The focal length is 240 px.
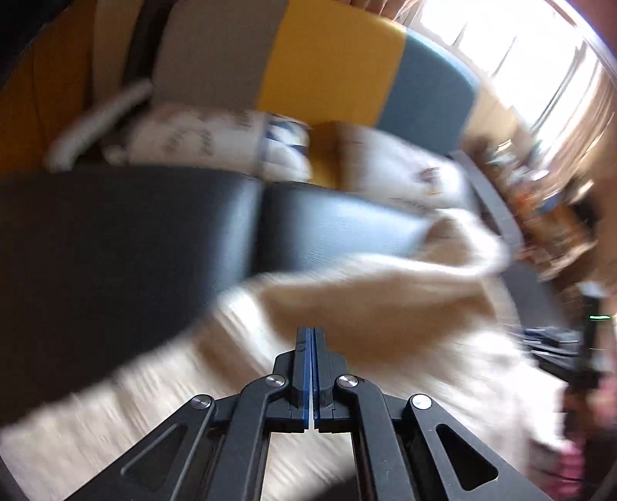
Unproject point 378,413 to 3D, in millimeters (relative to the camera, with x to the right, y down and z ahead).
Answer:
(22, 44, 61)

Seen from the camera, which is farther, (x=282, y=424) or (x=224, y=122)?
(x=224, y=122)

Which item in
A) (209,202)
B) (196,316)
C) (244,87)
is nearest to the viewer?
(196,316)

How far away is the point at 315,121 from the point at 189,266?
27.55 inches

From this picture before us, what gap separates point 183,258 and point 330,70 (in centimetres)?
72.0

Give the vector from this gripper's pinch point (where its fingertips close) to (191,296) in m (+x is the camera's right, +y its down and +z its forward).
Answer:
(-0.086, -0.016, 0.029)

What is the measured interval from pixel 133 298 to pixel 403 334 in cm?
20.6

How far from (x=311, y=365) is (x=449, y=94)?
1030 mm

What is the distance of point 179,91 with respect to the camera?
49.4 centimetres

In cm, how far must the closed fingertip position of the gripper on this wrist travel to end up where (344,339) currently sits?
4.8

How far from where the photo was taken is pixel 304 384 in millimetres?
78

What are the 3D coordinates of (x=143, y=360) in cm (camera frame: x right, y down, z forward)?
(-11.0, 6.0, 12.2)

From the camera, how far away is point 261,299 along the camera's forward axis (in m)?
0.167

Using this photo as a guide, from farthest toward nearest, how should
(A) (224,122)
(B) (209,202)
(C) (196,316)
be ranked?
(A) (224,122) > (B) (209,202) > (C) (196,316)

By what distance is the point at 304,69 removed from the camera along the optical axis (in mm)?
523

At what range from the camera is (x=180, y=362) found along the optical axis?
0.431ft

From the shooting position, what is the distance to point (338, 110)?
2.102ft

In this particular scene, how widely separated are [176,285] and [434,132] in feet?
3.247

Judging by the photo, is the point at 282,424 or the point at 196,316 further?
the point at 196,316

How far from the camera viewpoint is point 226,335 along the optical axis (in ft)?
0.471

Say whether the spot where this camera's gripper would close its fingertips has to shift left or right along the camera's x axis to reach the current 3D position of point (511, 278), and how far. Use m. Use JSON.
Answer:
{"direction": "right", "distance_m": 0.408}

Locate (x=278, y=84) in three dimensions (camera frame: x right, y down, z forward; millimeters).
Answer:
(-88, -560, 550)

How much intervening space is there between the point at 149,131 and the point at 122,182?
1.006 feet

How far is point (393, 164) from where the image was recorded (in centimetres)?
58.1

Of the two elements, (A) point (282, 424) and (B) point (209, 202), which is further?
(B) point (209, 202)

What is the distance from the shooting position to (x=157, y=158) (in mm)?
383

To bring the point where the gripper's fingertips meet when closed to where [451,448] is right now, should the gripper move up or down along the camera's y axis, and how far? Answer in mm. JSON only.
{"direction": "down", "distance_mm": 18}
